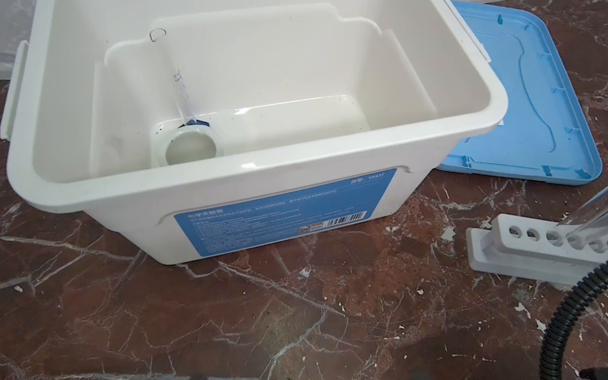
When you look at this picture and think about how far things are from the camera, which would you say is nearer, the spot at pixel (357, 175) or the spot at pixel (547, 273)? Answer in a sentence. Answer: Between the spot at pixel (357, 175) and the spot at pixel (547, 273), the one closer to the camera is the spot at pixel (357, 175).
Estimate how far from the lens the spot at pixel (389, 16) is. Use inches. Answer in a sentence. Answer: The camera sees the spot at pixel (389, 16) at a depth of 14.1 inches.
If I drew a straight line from the spot at pixel (123, 87) to the spot at pixel (389, 16), how long would it be, in inches? Answer in a sentence. Answer: The Euclidean distance from the spot at pixel (123, 87) to the spot at pixel (389, 16) measures 11.4 inches.
Between the spot at pixel (262, 32) and the white rack @ (545, 250), what's the distance, in inches? Answer in a sentence. Answer: The estimated distance from the white rack @ (545, 250) to the spot at pixel (262, 32) is 14.4 inches.
